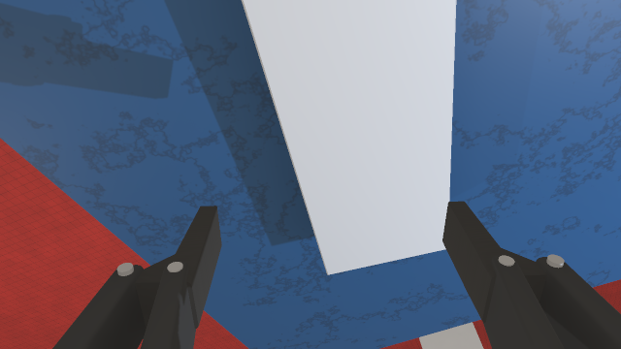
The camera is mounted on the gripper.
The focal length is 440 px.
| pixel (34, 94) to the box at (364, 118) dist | 18.0 cm |
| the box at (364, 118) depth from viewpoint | 22.7 cm |
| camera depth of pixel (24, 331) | 180.0 cm |
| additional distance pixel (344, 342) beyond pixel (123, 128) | 22.5 cm |
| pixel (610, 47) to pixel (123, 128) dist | 29.6 cm |
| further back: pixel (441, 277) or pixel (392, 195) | pixel (441, 277) |
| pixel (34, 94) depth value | 23.9 cm |
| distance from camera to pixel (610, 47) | 26.2 cm |
